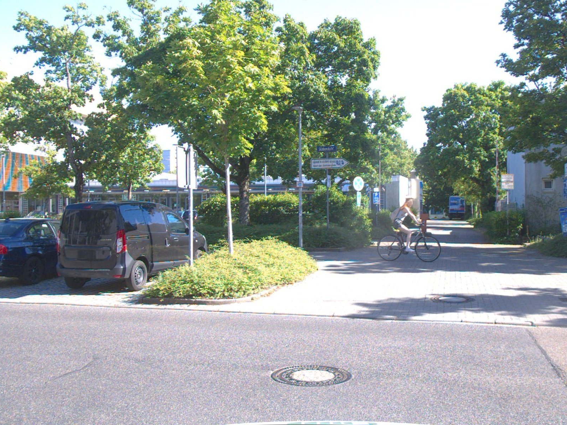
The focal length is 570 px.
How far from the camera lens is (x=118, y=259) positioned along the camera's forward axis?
1153 cm

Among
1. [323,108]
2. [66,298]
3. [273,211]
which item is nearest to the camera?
[66,298]

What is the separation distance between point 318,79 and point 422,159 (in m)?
33.6

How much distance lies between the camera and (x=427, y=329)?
791 centimetres

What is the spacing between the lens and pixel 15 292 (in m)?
12.2

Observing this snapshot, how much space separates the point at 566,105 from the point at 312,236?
30.8ft

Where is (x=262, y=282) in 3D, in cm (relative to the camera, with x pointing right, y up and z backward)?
(-41, -131, -1136)

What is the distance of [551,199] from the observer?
26.8 m

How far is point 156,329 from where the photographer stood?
8.04 m

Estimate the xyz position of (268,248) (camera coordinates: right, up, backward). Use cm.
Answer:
(-36, -79, -1329)

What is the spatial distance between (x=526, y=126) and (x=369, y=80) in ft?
20.5

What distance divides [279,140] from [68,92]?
355 inches

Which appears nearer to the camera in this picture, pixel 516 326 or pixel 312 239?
pixel 516 326

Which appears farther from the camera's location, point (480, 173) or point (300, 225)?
point (480, 173)

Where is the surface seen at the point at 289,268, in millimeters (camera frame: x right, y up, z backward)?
(138, -1172, -12570)

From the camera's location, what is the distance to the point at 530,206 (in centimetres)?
3022

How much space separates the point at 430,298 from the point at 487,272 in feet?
12.6

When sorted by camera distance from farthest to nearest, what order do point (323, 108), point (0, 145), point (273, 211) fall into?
point (0, 145) > point (273, 211) > point (323, 108)

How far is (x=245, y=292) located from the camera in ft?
35.4

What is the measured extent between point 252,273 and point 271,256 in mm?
1520

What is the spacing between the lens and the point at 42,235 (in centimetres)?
1405

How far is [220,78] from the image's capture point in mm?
11184

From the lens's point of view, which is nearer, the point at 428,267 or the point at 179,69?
the point at 179,69
